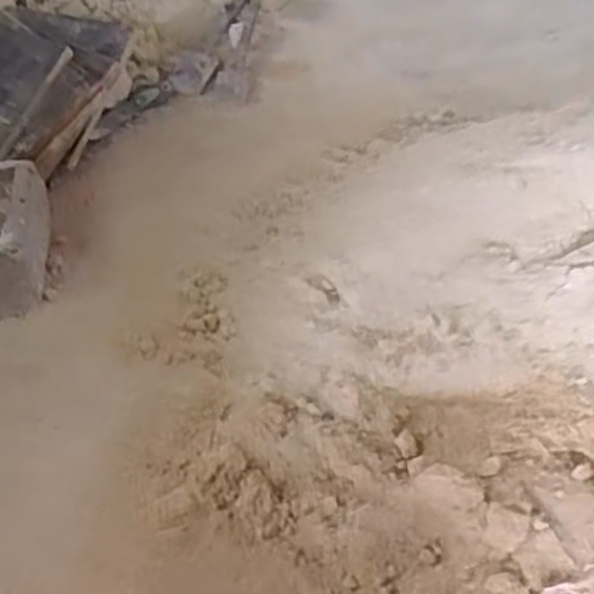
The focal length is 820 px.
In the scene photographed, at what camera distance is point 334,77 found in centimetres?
132.9

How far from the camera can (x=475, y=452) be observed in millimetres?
719

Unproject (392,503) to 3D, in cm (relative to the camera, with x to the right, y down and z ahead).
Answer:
(7.9, 17.3, 68.8)

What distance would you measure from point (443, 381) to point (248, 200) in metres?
0.385

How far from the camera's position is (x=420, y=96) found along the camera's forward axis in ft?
3.847

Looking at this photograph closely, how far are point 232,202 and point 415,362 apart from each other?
0.390 m

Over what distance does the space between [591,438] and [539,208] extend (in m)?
0.204

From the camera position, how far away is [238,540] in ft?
2.296

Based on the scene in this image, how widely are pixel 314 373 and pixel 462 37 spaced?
2.401ft

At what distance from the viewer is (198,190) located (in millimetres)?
1110

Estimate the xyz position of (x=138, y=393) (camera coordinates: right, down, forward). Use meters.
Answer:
(-0.161, 0.099, 0.822)

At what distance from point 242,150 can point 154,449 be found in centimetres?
52.5

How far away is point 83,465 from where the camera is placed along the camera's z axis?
75.7cm

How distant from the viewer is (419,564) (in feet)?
2.194

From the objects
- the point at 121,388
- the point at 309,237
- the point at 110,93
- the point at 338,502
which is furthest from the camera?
the point at 110,93

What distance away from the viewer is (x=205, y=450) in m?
0.757

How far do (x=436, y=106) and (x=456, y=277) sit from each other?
0.481 meters

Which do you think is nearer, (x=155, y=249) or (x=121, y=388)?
(x=121, y=388)

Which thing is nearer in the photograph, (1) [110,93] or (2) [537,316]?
(2) [537,316]

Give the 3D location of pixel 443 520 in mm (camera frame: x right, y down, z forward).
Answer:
(119, 182, 671)

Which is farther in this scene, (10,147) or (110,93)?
(110,93)

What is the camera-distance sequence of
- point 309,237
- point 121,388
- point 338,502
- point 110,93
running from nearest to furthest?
point 338,502
point 121,388
point 309,237
point 110,93

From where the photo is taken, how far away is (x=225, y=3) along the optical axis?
139.3 cm
